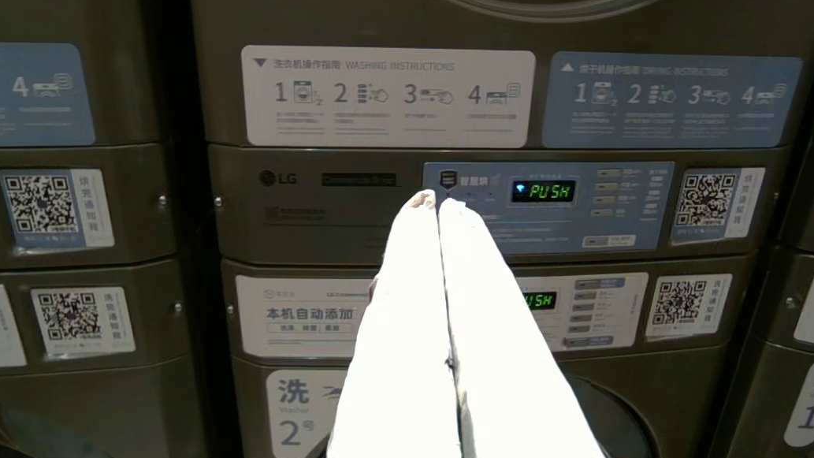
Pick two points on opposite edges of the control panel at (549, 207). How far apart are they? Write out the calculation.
Real size ~ 10.4 cm
Opposite edges: (549, 162), (549, 255)
Size in pixels = 255 - 162 = 93 px
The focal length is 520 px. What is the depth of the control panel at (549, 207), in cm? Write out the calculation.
Depth = focal length * real size / size in pixels = 520 * 10.4 / 93 = 58.2 cm
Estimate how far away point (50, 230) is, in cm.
53.5
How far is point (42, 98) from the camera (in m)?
0.485
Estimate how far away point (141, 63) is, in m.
0.505
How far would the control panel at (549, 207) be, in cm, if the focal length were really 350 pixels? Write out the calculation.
Depth = focal length * real size / size in pixels = 350 * 10.4 / 93 = 39.1 cm
